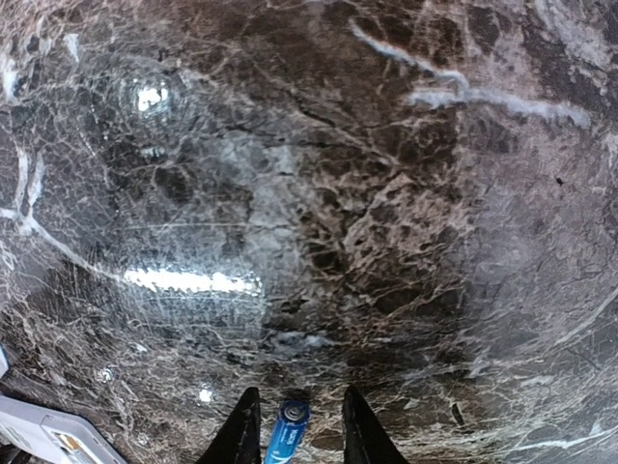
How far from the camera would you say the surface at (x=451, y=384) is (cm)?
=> About 9.2 centimetres.
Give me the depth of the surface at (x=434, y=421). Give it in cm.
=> About 10.1 centimetres.
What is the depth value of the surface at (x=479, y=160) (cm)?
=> About 6.4 centimetres.
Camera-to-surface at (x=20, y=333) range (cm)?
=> About 11.5 centimetres.
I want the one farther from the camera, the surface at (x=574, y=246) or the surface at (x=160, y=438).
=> The surface at (x=160, y=438).
